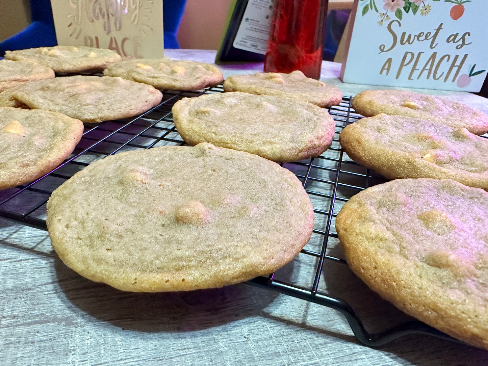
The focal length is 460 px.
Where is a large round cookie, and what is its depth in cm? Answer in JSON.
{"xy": [179, 219], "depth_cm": 14.0}
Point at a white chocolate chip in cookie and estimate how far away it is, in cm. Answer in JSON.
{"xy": [436, 221], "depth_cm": 14.3}
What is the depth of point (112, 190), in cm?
15.5
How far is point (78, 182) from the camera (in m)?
0.158
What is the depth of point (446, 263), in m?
0.129
